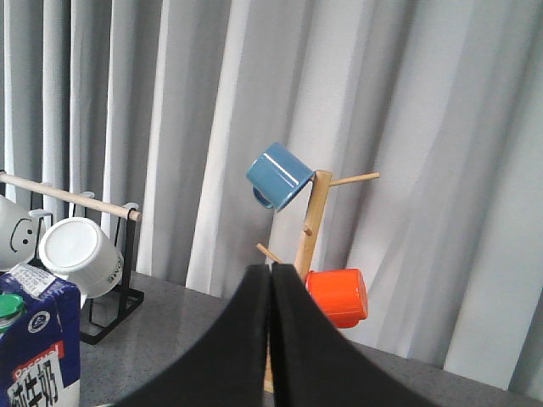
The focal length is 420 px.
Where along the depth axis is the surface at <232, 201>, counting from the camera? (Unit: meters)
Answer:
0.704 meters.
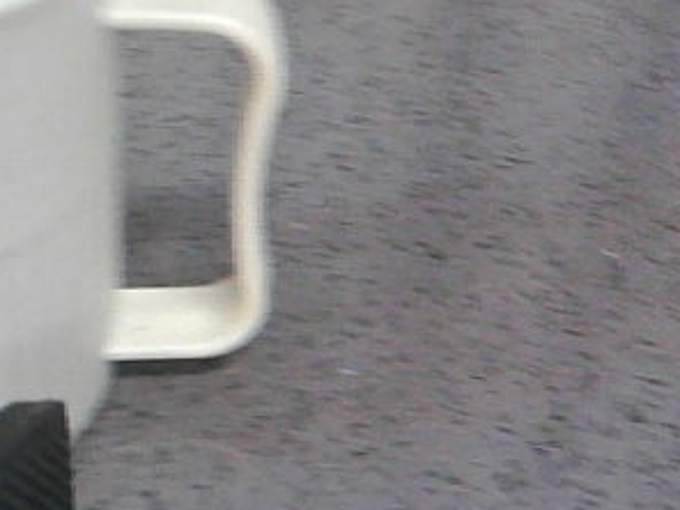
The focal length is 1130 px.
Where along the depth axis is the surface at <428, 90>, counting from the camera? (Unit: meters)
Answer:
0.323 meters.
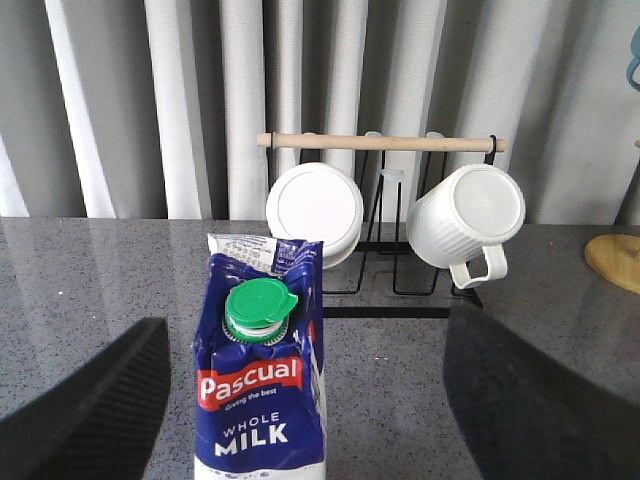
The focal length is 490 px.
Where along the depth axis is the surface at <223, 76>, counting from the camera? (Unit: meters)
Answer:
0.595 meters.
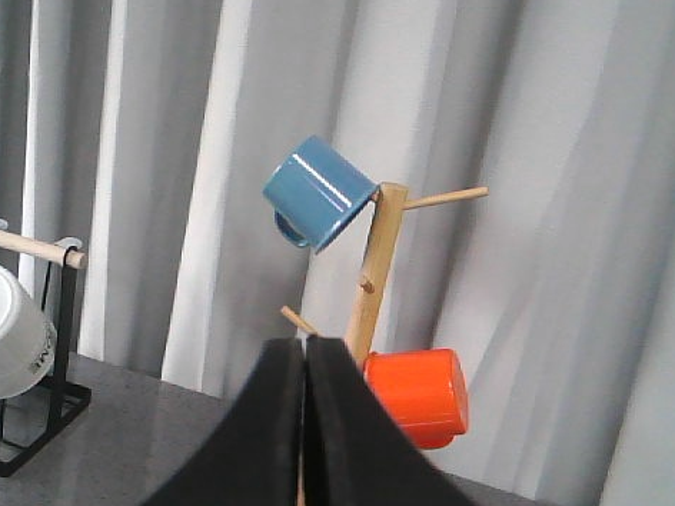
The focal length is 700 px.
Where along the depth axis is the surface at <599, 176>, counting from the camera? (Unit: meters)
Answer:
0.600 meters.
